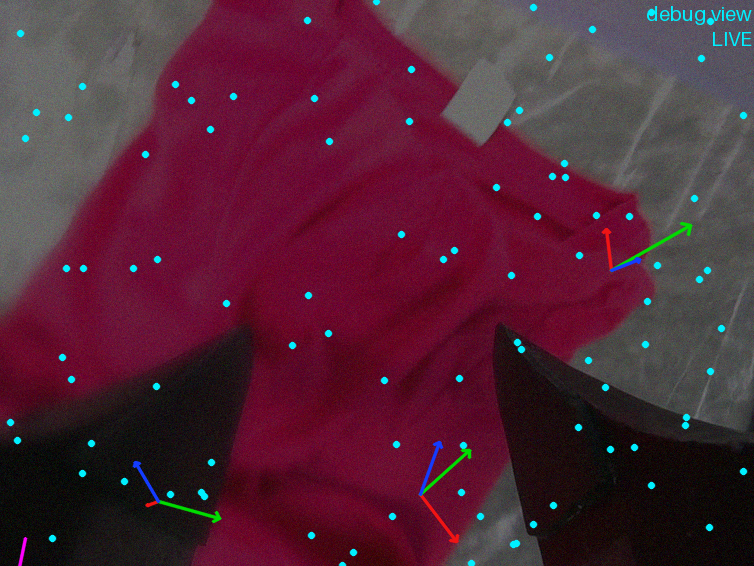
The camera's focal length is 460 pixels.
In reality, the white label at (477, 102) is 3 cm wide.
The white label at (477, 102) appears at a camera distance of 24 cm.
